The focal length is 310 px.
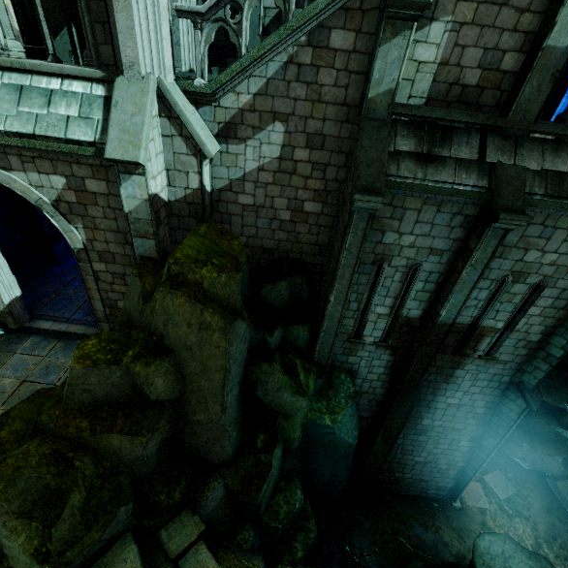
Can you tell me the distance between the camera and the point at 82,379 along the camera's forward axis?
582 centimetres

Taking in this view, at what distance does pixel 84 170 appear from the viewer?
7107 millimetres

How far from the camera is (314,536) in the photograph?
8.81 m

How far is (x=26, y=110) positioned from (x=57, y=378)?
6.97 m

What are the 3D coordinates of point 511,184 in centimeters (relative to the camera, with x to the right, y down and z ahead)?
(500, -218, 701)

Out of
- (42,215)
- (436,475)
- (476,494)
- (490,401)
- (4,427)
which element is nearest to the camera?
(4,427)

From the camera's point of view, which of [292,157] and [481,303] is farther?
[481,303]

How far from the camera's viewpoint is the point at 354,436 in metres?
10.1

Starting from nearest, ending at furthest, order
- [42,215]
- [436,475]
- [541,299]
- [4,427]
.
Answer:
[4,427], [541,299], [42,215], [436,475]

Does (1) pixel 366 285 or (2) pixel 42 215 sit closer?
(1) pixel 366 285

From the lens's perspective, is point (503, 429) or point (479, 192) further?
point (503, 429)

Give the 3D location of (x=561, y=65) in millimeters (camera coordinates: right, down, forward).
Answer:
(5501, -4326, 6398)

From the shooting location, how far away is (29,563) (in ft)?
15.9

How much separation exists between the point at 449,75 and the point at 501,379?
31.6 ft

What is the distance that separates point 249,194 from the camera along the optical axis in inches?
340

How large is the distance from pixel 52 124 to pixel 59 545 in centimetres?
793

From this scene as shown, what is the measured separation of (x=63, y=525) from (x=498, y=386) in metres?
12.8

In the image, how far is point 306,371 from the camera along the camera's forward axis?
8563 millimetres

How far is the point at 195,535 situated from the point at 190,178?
810cm

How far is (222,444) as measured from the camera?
22.5ft

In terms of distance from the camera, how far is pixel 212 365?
6.33 m

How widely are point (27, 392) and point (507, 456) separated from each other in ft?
72.4

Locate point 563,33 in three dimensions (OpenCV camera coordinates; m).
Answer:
(5.29, -4.74, 6.13)
